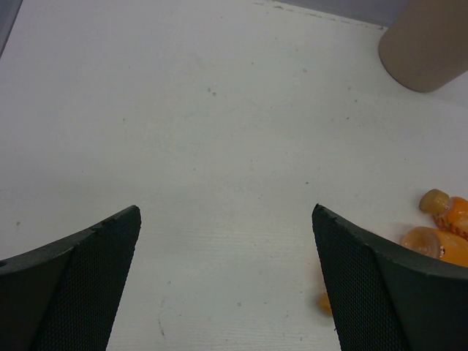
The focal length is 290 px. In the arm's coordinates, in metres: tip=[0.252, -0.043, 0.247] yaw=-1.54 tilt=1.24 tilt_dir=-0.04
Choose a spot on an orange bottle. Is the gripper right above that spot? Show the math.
Orange bottle: pixel (449, 211)
Spot straight below the gripper: (190, 266)
Gap right in the image ≈ 0.386 m
Gap up in the image ≈ 0.084 m
Image right, in the arm's axes = (cos(yaw), sin(yaw)) = (cos(-1.54), sin(-1.54)) = (0.031, -1.000)
Image up, in the arm's axes = (-sin(yaw), cos(yaw)) = (1.000, 0.031)
Move = gap right · image right + gap up · image up = 0.386 · (0.031, -1.000) + 0.084 · (1.000, 0.031) = (0.096, -0.383) m
New position = tip + move = (0.252, -0.043) + (0.096, -0.383) = (0.348, -0.426) m
Distance to move = √(0.096² + (-0.383)²) = 0.395 m
Lined up (within 0.02 m)? 0.395 ≥ 0.02, so no
